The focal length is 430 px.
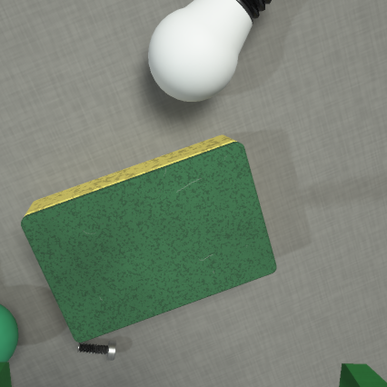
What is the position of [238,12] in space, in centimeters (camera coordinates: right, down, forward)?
(1.9, -7.9, 19.1)

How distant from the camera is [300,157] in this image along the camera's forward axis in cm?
25.2

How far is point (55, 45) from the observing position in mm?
212

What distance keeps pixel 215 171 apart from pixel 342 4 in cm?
11.5

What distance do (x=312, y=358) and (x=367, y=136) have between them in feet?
0.492

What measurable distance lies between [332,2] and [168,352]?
0.732 ft

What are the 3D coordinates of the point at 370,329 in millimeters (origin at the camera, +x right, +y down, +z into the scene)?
(118, 92, 293)

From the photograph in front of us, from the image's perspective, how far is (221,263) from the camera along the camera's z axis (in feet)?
0.731

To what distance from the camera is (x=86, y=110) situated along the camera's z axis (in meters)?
0.222

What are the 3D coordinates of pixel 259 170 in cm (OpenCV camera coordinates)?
(3.8, -1.3, 24.9)

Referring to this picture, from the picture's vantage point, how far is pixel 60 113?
0.220 metres

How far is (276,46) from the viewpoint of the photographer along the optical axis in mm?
233

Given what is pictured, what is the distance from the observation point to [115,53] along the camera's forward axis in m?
0.218

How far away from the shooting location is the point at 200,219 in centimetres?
21.4

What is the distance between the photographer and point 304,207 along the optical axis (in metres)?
0.261
